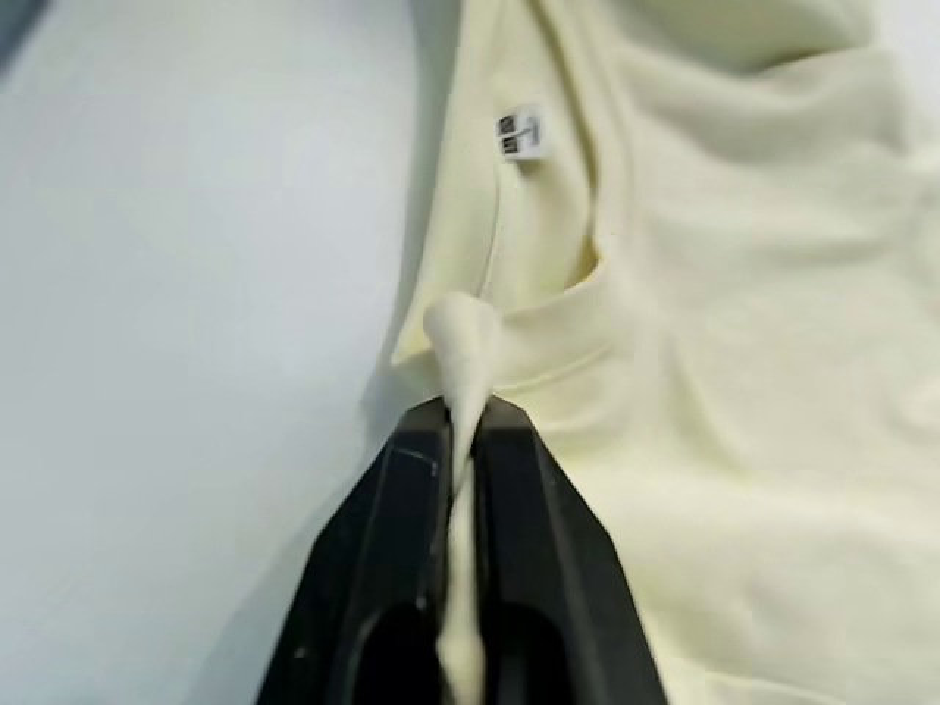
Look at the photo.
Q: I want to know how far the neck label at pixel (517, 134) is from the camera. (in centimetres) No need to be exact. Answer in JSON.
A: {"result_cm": 12}
